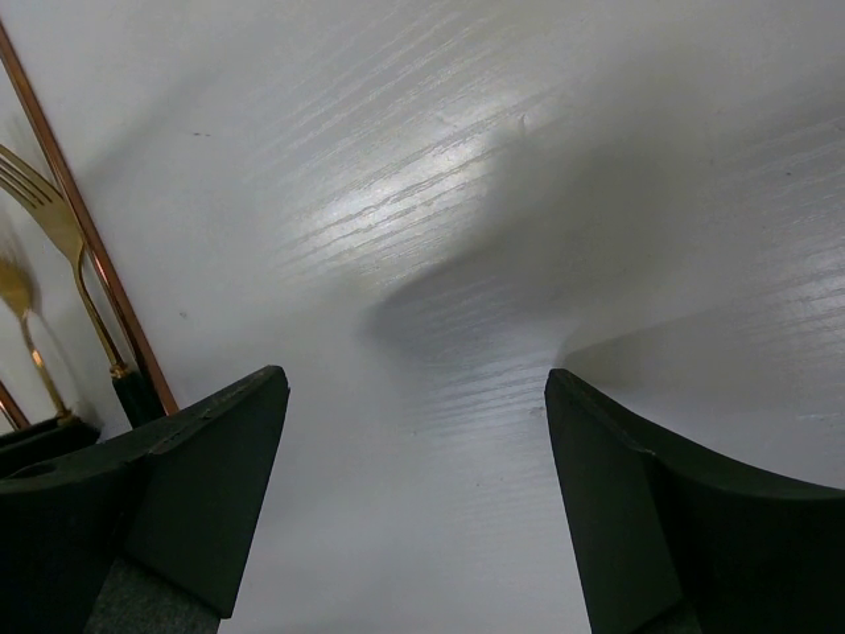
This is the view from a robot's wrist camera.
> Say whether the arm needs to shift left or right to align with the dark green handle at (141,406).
left
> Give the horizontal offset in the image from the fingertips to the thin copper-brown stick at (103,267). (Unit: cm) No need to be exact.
left 13 cm
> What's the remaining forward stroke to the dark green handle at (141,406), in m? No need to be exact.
0.03 m
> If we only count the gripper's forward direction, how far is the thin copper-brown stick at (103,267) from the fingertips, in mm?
66 mm
